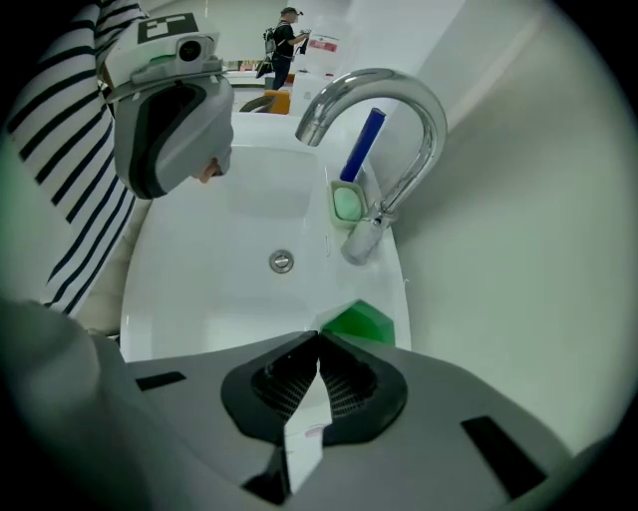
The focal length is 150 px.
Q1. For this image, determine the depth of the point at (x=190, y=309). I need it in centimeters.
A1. 29.9 cm, roughly.

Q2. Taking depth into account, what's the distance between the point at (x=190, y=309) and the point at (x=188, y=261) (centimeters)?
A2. Straight line: 12.8 cm.

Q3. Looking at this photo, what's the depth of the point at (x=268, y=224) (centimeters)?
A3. Its depth is about 42.7 cm.

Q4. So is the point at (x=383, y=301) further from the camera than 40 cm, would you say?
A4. no

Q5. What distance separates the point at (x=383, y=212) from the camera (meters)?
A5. Approximately 0.211 m.

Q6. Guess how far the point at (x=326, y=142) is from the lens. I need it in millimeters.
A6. It's 445 mm away.

